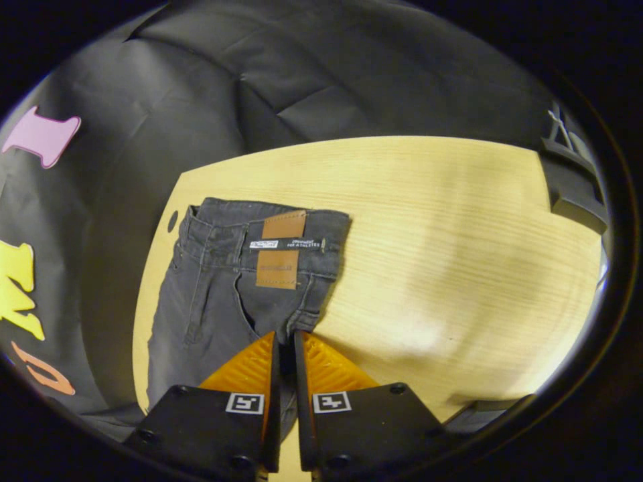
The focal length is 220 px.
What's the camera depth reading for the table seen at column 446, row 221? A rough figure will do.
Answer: Approximately 112 mm
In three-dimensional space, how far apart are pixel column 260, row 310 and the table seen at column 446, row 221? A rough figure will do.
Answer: Approximately 148 mm
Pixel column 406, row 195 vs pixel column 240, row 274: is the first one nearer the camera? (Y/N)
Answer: Y
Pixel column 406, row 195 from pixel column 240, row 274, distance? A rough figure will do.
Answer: Approximately 148 mm
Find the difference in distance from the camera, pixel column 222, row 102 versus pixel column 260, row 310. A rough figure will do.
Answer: Approximately 316 mm
